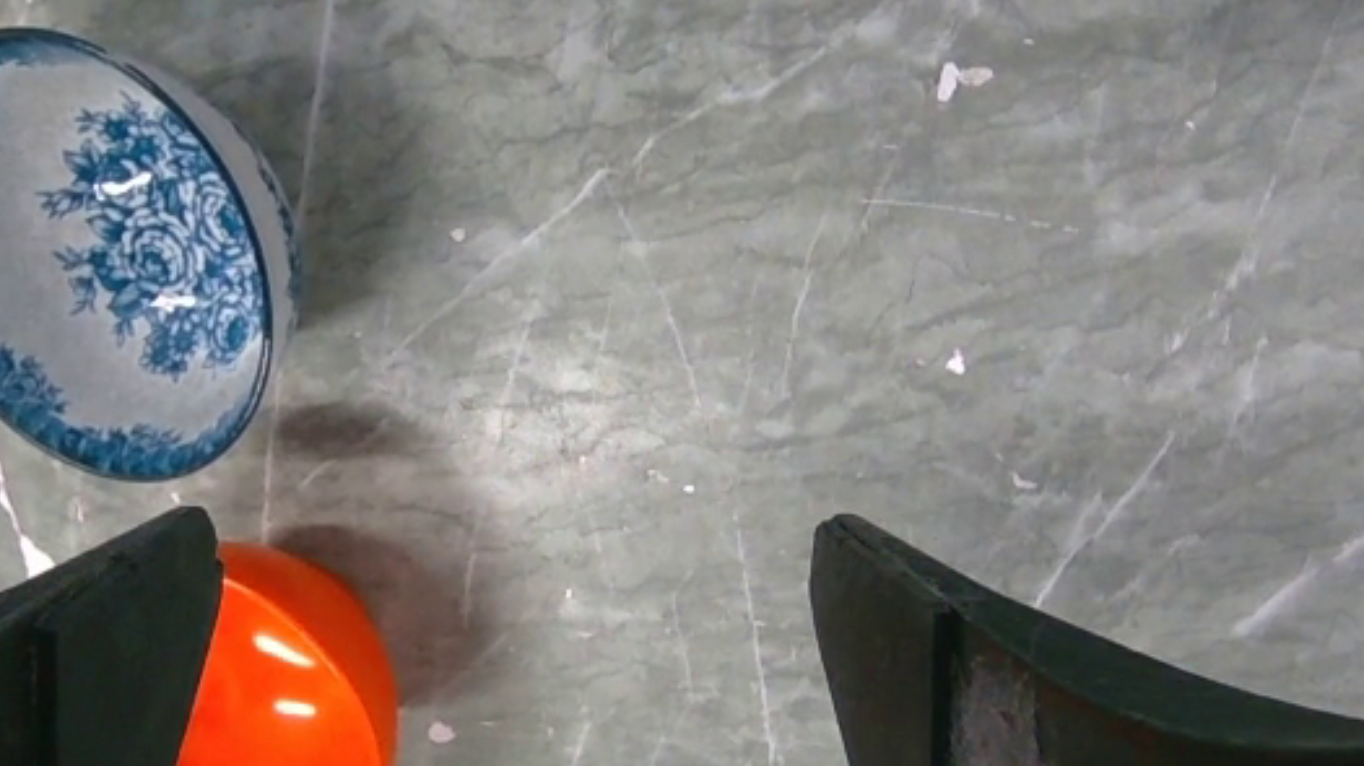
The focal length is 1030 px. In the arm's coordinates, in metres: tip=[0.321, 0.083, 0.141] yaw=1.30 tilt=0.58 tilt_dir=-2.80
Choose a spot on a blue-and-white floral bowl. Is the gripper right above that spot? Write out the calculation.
Blue-and-white floral bowl: pixel (97, 237)
Going straight down, the gripper lands at: (723, 275)
Error right in the picture ≈ -0.186 m
Error up in the picture ≈ -0.003 m
Picture right, in the arm's axes = (cos(yaw), sin(yaw)) = (cos(1.30), sin(1.30)) = (0.267, 0.964)
Picture up, in the arm's axes = (-sin(yaw), cos(yaw)) = (-0.964, 0.267)
Move = error right × picture right + error up × picture up = -0.186 × (0.267, 0.964) + (-0.003) × (-0.964, 0.267) = (-0.047, -0.180) m
Target = tip + move = (0.321, 0.083) + (-0.047, -0.180) = (0.274, -0.097) m
Length of the move = √((-0.047)² + (-0.180)²) = 0.186 m
Lined up (within 0.02 m)? 0.186 ≥ 0.02, so no
